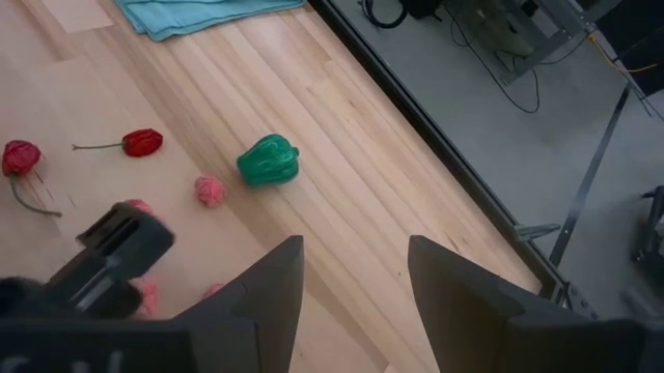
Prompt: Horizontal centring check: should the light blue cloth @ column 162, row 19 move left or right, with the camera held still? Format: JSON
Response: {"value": "right"}

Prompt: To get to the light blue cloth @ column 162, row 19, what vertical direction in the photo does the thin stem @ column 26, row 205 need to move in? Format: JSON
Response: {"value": "up"}

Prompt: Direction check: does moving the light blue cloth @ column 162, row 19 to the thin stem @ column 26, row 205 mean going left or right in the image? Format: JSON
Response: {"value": "left"}

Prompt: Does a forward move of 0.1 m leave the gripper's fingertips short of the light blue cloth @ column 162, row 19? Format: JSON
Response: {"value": true}

